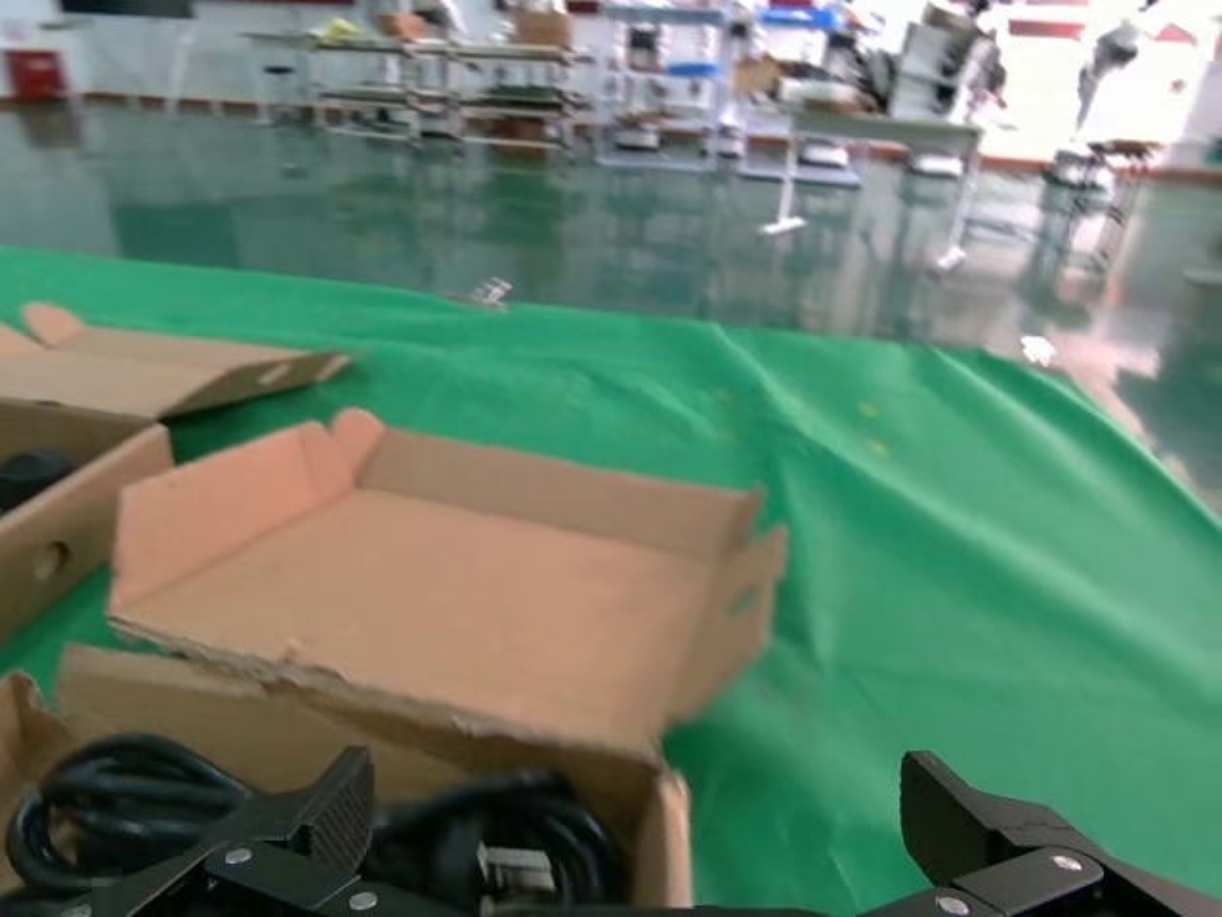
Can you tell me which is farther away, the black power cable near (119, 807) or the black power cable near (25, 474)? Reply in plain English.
Probably the black power cable near (25, 474).

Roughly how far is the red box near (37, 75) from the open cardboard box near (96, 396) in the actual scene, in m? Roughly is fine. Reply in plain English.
The distance is about 6.83 meters.

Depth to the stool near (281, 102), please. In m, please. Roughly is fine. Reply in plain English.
Estimated at 5.31 meters.

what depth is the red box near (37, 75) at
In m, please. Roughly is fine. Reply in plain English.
About 5.35 meters.

